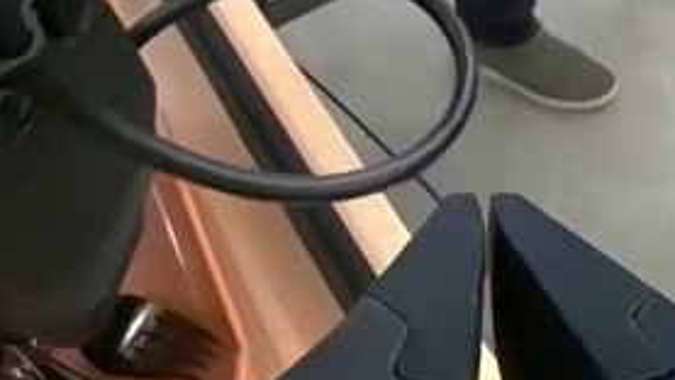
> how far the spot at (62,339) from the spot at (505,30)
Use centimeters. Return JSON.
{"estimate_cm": 118.1}
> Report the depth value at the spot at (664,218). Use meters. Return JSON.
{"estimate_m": 1.223}
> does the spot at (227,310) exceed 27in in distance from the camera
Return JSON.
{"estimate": false}
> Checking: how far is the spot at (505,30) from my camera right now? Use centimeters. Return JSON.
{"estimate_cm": 129.2}
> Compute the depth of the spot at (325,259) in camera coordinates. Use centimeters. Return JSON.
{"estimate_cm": 35.5}
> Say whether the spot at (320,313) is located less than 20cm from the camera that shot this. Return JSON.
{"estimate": false}
